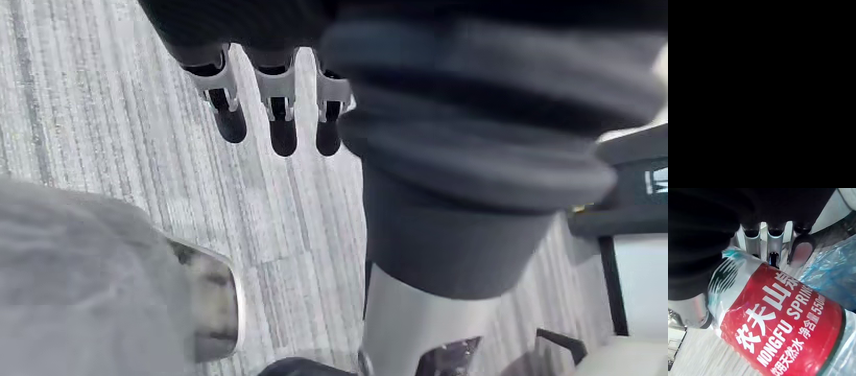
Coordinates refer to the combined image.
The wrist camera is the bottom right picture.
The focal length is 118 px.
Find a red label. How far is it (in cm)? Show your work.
Position in the image: (782, 321)
Edge pixels: (735, 301), (828, 355)
Apparent size = sqrt((828 - 735)^2 + (355 - 301)^2) = 108 px
Actual size ≈ 5.7 cm
Depth = focal length * actual size / apparent size = 118 * 5.7 / 108 = 6.2 cm
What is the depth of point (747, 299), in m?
0.071
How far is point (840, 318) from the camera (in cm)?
6.7
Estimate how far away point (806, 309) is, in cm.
6.8
